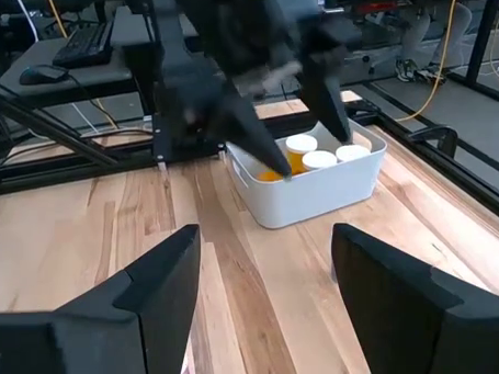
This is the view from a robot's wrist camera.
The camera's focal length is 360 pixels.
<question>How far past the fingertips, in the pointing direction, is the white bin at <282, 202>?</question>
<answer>Counting only the direction the gripper points, the white bin at <282, 202> is ahead of the jaw tips by 302 millimeters.</answer>
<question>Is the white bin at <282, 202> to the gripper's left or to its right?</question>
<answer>To reach the white bin at <282, 202>, the hand has to go right.</answer>
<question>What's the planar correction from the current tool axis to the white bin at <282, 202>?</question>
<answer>To center the white bin at <282, 202> on the tool axis, the gripper moves 43 millimeters to the right and 126 millimeters down.</answer>
